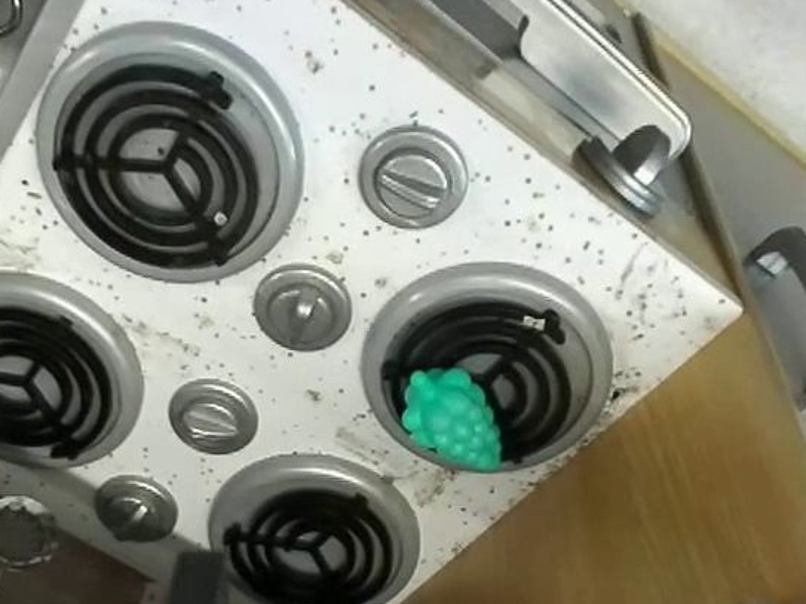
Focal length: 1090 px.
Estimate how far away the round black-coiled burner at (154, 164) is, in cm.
54.0
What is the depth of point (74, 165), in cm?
55.3
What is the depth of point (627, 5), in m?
1.03
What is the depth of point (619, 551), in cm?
54.6
